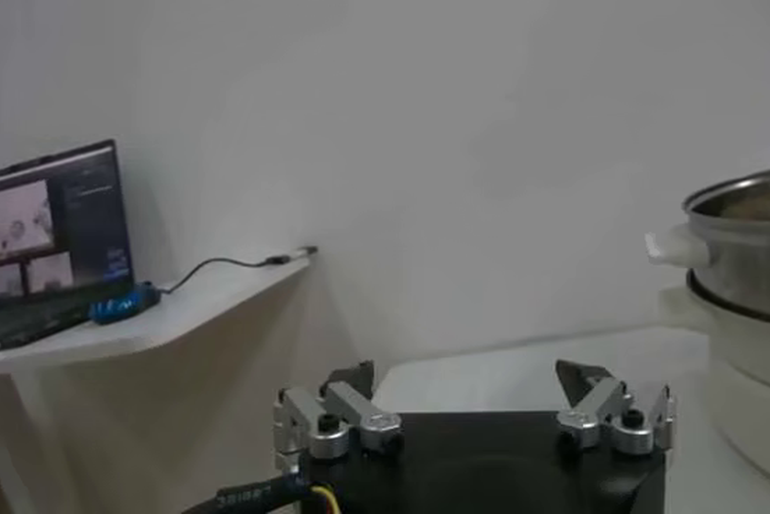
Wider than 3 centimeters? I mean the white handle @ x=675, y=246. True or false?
True.
